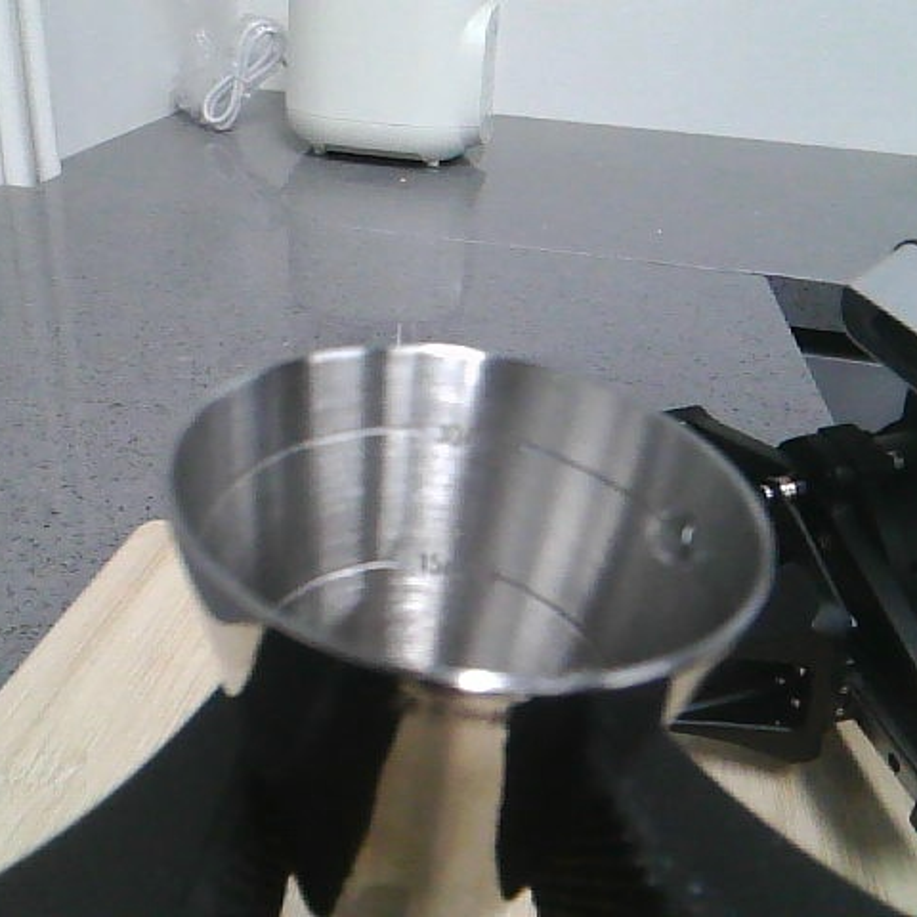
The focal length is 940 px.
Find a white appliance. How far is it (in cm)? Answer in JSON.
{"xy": [390, 77], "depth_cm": 90.9}
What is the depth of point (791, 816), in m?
0.25
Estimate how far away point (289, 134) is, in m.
1.05
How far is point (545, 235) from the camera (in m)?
0.78
